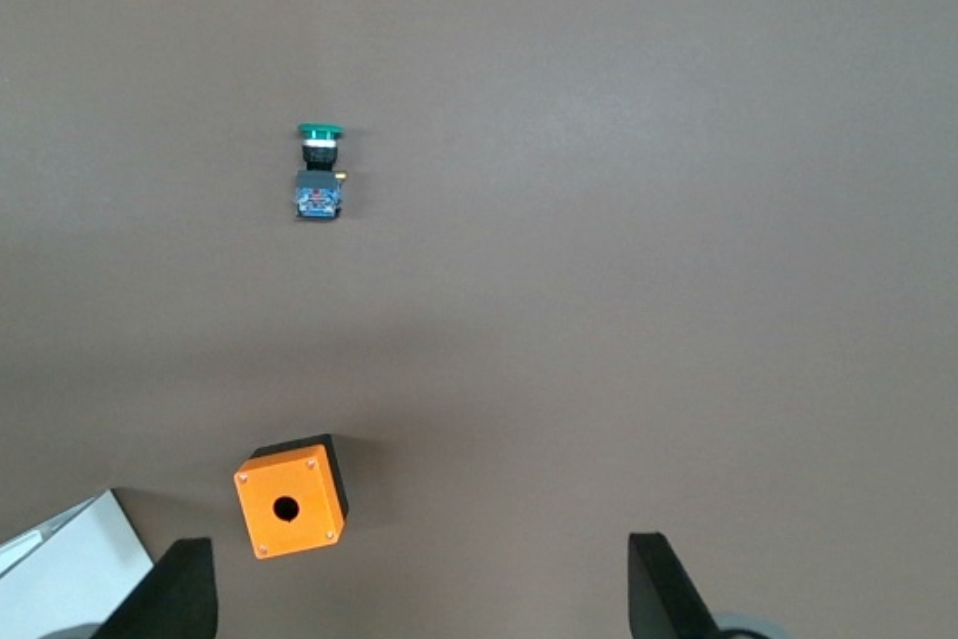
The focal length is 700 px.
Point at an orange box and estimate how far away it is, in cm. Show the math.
Position in the image: (289, 483)
Edge pixels: (242, 509), (341, 486)
Span in pixels = sqrt((341 - 242)^2 + (509 - 486)^2) = 102 px
Actual span ≈ 8.4 cm
Depth = focal length * actual span / span in pixels = 700 * 8.4 / 102 = 57.6 cm
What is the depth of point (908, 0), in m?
0.599
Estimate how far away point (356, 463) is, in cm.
65.2
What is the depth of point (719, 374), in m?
0.640
